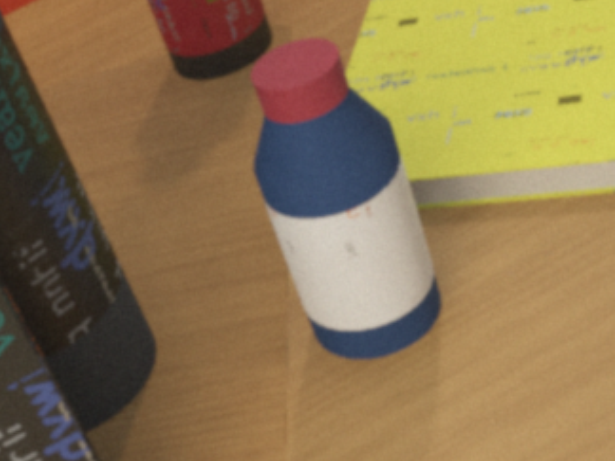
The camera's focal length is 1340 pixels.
What depth does the camera see the book at (x=522, y=57) at? Roughly is fine.
The book at (x=522, y=57) lies at roughly 589 millimetres from the camera.
What's the z-distance of the bottle at (x=340, y=205) from the camera? Roughly is fine.
From the lens, the bottle at (x=340, y=205) is about 448 millimetres away.
The spot at (x=105, y=368) — depth? Roughly is fine.
The distance from the camera to the spot at (x=105, y=368) is 492 millimetres.
Tell me if the spot at (x=50, y=54) is farther away than the spot at (x=6, y=137). (Y/N)
Y
camera to the spot at (x=422, y=177) longer than camera to the spot at (x=340, y=213)? (Y/N)
Y
What's the distance to the spot at (x=162, y=416) from the camera position? Roughly is fine.
From where the picture was taken, the spot at (x=162, y=416) is about 495 millimetres away.
I'd like the distance from the camera to the spot at (x=139, y=363). Roughly is fine.
The camera is separated from the spot at (x=139, y=363) by 508 millimetres.
